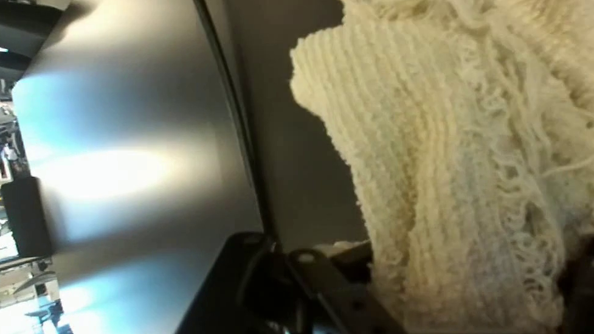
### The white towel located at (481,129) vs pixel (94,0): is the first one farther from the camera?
No.

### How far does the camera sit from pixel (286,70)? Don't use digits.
Twenty-six centimetres.

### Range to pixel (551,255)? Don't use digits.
Twelve centimetres.

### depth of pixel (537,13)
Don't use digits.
Thirteen centimetres.

